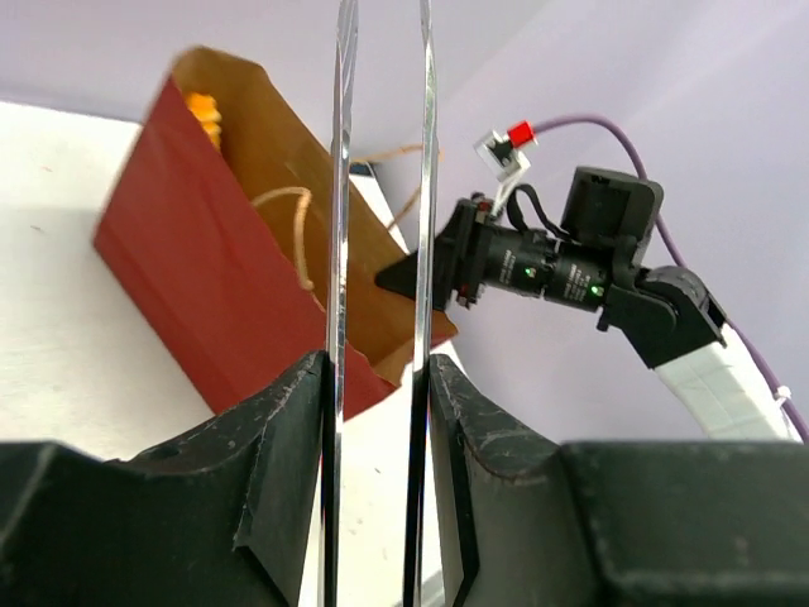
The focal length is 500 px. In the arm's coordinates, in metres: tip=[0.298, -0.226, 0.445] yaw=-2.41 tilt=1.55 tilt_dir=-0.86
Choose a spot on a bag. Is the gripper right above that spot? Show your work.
Bag: pixel (200, 259)
Where the gripper would land: (46, 565)
Gap right in the picture ≈ 0.000 m
Gap up in the picture ≈ 0.219 m
Picture right, in the arm's axes = (cos(yaw), sin(yaw)) = (cos(-2.41), sin(-2.41)) = (-0.744, -0.668)
Picture up, in the arm's axes = (-sin(yaw), cos(yaw)) = (0.668, -0.744)
Move = gap right × picture right + gap up × picture up = 0.000 × (-0.744, -0.668) + 0.219 × (0.668, -0.744) = (0.146, -0.163) m
Goal = tip + move = (0.298, -0.226) + (0.146, -0.163) = (0.444, -0.389) m
Distance to move = √(0.146² + (-0.163)²) = 0.219 m
Lined up (within 0.02 m)? 0.219 ≥ 0.02, so no
